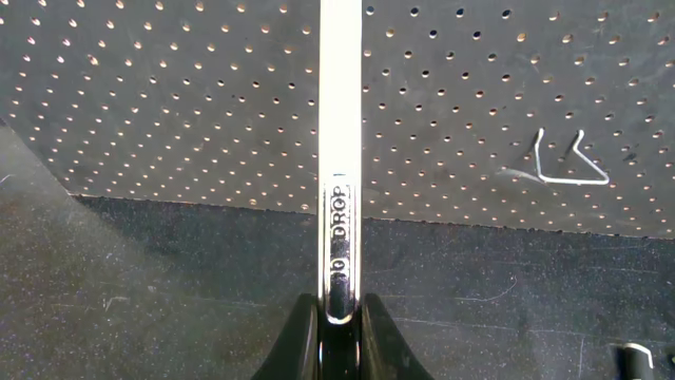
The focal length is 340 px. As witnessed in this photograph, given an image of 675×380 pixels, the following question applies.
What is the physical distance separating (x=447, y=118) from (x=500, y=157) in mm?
60

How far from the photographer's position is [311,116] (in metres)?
0.261

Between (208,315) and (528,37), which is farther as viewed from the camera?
(208,315)

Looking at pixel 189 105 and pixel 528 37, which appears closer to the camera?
pixel 528 37

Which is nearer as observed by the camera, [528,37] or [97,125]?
[528,37]

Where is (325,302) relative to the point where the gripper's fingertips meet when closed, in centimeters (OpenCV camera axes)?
(-0.1, -0.8, -1.3)

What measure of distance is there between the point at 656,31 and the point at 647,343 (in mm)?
230

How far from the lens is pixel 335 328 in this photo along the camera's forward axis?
0.275 ft

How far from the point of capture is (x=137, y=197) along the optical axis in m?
0.365

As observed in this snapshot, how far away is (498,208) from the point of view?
315 mm

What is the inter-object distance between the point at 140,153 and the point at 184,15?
0.149 m

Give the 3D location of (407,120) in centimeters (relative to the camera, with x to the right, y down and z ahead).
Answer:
(5.8, -5.2, 25.5)

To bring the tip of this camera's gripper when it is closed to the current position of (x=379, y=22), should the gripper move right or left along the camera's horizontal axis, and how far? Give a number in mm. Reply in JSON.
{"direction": "right", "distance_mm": 29}

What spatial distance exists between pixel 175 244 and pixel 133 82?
0.504ft

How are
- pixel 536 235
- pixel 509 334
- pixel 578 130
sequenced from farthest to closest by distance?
pixel 536 235, pixel 509 334, pixel 578 130

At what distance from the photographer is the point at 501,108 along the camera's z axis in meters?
0.238

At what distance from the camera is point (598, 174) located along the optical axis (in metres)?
0.273

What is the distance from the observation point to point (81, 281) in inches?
12.24

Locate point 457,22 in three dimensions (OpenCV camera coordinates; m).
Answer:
(0.075, -0.099, 0.200)

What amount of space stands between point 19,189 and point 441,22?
1.520ft

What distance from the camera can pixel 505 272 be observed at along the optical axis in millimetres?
304

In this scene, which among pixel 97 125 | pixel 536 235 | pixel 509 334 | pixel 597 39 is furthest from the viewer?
pixel 536 235

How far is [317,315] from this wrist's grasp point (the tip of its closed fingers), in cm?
0.8

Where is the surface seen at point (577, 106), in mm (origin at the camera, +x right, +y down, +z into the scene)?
(168, -58, 231)

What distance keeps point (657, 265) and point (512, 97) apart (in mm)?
225

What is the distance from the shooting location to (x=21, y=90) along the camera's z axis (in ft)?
0.901

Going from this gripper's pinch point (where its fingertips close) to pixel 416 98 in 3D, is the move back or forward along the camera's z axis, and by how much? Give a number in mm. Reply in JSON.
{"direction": "forward", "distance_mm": 144}
